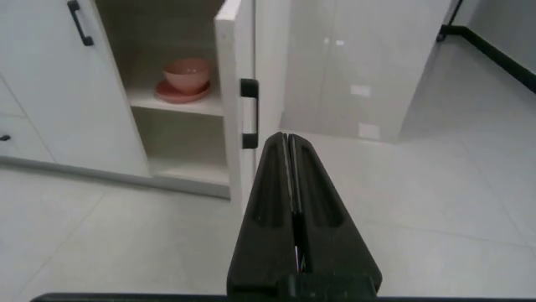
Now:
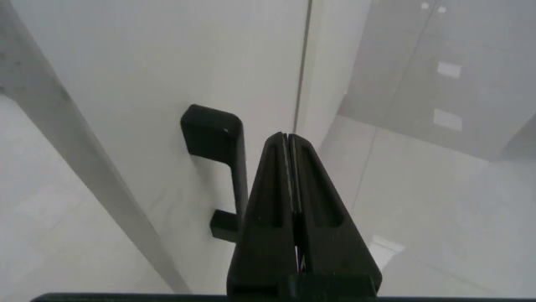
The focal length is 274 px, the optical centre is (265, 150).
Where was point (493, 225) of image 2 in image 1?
[405, 187]
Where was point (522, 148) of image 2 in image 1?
[414, 132]
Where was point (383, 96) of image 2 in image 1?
[310, 108]
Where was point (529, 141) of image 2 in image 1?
[418, 126]
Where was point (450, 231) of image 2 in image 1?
[377, 197]
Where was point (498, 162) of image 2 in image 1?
[401, 144]
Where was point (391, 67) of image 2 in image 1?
[312, 85]
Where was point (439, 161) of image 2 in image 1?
[361, 150]
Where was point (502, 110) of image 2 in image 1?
[392, 105]
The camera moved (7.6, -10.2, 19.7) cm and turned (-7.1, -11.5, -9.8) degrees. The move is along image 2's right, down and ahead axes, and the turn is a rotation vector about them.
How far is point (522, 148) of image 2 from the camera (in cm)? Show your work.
In image 1: (414, 132)
Lens distortion: small
Corrected for the turn = (414, 132) rotated by (7.1, 11.5, 9.8) degrees = (502, 127)
Shift in y = 127 - 148 = -21 px
Pixels from centre = 127 - 150 = -23 px
Depth = (focal length · move down - pixels from centre · move ahead) / shift = (274 · (-10.2) - (-23) · 19.7) / (-21) = (-2794.8 - (-453.1)) / (-21) = -2341.7 / (-21) = 111.5 cm
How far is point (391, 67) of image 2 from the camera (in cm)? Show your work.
In image 1: (312, 85)
Lens distortion: small
Corrected for the turn = (312, 85) rotated by (7.1, 11.5, 9.8) degrees = (389, 58)
Shift in y = 58 - 67 = -9 px, too small to triangulate
Depth by eye ≈ 101.3 cm
